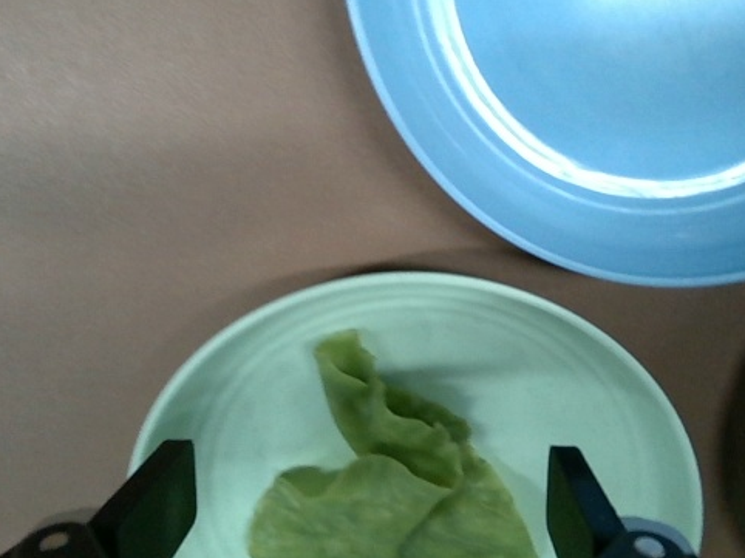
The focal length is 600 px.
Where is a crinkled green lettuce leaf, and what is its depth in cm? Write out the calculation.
Location: (398, 504)
Edges: (316, 466), (533, 548)
Apparent span = √((533 − 316)² + (548 − 466)²) = 232 px
Actual span ≈ 8.5 cm
Depth = focal length × actual span / apparent span = 600 × 8.5 / 232 = 22.0 cm
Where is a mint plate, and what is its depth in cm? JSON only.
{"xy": [560, 365], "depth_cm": 20.1}
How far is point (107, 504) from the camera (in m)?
0.118
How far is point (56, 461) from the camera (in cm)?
22.9
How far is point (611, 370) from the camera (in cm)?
19.8
